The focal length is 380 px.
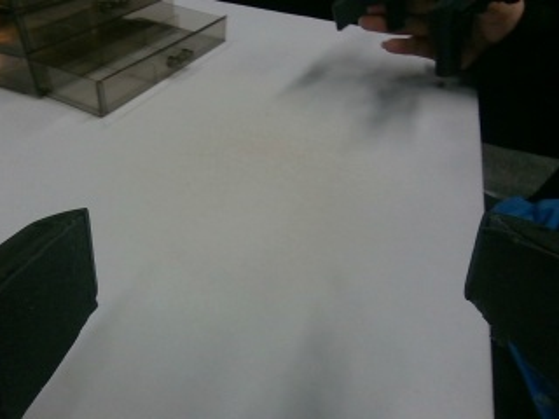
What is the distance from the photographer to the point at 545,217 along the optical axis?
1.191 ft

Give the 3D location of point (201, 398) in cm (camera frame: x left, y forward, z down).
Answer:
(3.3, 15.6, 8.0)

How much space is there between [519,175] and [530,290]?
1.633 metres

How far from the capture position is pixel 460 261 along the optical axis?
236 mm

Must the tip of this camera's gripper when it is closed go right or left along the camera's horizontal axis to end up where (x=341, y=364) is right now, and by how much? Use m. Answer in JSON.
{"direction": "right", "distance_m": 0.029}

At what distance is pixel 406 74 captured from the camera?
439 mm

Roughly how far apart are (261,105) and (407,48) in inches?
6.32

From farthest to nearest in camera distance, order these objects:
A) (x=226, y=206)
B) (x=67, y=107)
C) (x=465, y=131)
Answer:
(x=465, y=131)
(x=67, y=107)
(x=226, y=206)

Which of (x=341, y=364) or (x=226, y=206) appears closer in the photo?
(x=341, y=364)

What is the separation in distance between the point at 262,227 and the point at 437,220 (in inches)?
4.60

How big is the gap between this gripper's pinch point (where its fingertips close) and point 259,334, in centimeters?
8.6

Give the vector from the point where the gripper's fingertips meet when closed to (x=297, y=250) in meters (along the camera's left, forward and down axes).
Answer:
(-0.011, 0.111, 0.017)

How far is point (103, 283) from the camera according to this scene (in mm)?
190

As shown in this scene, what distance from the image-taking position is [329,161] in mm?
297

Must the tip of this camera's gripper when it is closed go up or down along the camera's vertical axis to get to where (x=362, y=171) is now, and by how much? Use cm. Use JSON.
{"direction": "up", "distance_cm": 3.6}

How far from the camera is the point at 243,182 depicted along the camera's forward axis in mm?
265

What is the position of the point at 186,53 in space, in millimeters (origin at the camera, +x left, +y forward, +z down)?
(97, 385, -162)

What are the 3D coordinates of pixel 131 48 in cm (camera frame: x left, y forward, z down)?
(16.4, 40.6, -17.9)

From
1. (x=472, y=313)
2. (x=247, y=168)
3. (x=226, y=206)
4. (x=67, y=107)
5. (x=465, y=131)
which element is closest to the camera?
(x=472, y=313)

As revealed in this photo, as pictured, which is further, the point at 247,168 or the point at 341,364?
the point at 247,168

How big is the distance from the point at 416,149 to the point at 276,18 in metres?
0.345

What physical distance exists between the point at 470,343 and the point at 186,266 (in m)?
0.149

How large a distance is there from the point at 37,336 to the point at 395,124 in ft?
1.105

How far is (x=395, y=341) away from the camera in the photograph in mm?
189

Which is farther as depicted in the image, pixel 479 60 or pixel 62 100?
pixel 479 60

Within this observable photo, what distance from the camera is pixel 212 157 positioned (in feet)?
0.929

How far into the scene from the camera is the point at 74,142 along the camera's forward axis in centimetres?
27.9
